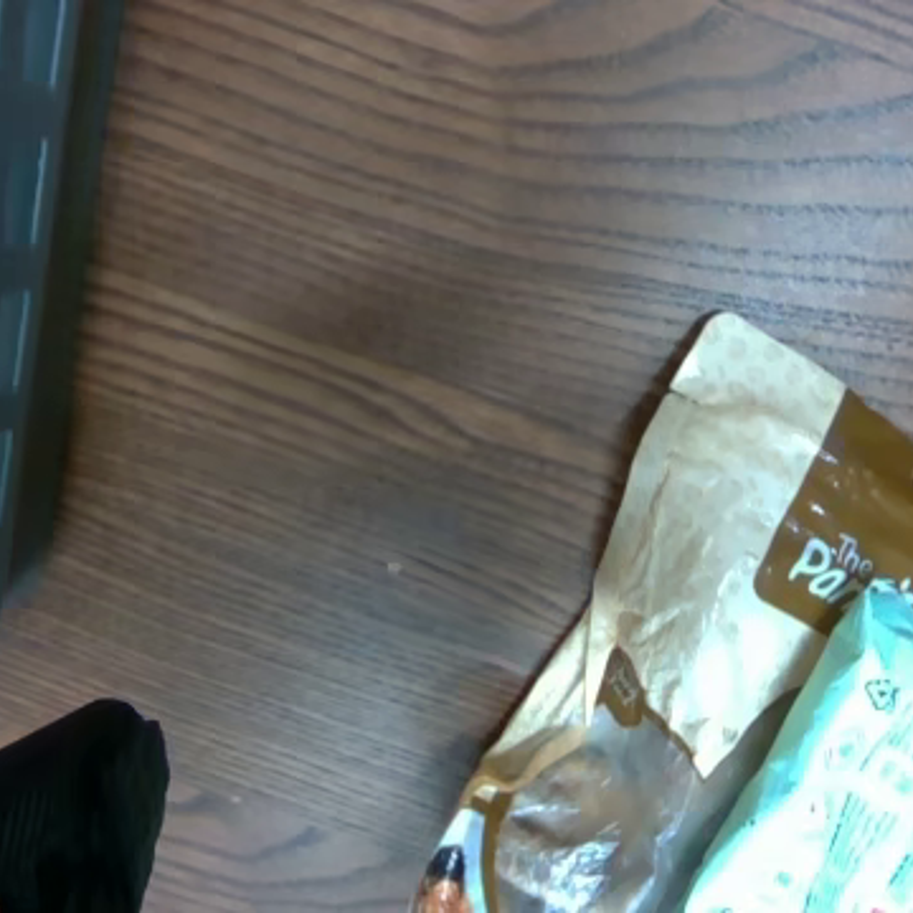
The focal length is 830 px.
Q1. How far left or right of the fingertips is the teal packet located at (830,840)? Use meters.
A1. That's 0.076 m right.

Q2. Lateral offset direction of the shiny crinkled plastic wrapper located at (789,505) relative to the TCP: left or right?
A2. Confirmed: right.

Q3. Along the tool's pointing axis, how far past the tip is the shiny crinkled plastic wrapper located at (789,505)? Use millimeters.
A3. Roughly 121 mm ahead of the tips.

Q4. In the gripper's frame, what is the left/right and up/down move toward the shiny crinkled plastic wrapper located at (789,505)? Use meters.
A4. To line the gripper up with the shiny crinkled plastic wrapper located at (789,505) in its own frame, it should move 0.067 m right and 0.036 m down.

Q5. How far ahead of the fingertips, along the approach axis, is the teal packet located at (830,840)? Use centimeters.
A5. The teal packet located at (830,840) is 7.8 cm ahead.

